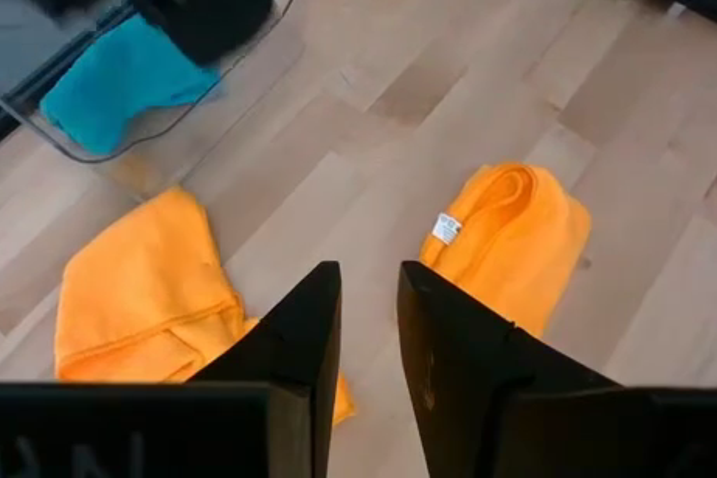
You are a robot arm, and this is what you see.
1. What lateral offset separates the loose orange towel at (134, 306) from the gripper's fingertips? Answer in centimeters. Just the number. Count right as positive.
-15.3
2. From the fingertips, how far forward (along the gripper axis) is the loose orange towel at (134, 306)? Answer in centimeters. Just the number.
22.8
